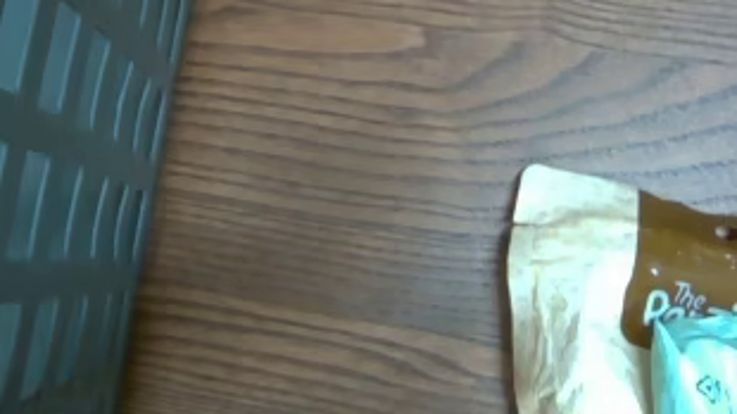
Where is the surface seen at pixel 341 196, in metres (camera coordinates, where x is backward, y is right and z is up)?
(-0.316, -0.012, 0.004)

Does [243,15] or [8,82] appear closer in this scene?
[8,82]

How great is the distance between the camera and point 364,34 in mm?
321

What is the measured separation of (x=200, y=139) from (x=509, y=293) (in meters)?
0.14

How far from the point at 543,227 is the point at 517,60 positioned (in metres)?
0.07

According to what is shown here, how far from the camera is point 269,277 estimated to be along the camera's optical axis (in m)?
0.32

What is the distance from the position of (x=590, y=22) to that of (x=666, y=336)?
0.13 m

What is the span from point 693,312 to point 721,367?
30 millimetres

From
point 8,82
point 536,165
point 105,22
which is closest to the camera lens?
point 8,82

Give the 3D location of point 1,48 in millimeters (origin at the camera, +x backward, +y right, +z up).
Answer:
(-153, -75, 32)

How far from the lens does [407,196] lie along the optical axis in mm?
313

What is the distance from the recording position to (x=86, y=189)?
0.715ft

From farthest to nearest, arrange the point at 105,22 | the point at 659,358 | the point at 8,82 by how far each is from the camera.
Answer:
the point at 659,358, the point at 105,22, the point at 8,82

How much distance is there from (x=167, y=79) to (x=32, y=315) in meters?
0.12

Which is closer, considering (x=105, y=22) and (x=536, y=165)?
(x=105, y=22)

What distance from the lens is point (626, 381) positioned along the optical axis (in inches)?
10.35

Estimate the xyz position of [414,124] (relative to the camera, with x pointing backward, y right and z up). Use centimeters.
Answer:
(-31.6, 1.8, 3.3)

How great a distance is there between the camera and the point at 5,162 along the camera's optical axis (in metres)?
0.16

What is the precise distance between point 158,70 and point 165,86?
0.54 inches

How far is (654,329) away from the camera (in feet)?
0.88

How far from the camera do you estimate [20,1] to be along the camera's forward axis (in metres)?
0.16

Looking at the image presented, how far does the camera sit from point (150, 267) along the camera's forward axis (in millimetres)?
320

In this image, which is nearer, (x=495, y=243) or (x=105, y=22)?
(x=105, y=22)
